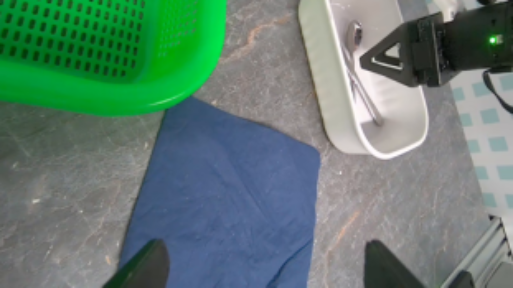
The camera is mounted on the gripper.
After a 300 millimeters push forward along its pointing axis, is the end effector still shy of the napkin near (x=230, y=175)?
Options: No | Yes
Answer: No
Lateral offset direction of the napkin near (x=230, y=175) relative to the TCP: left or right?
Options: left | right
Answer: left
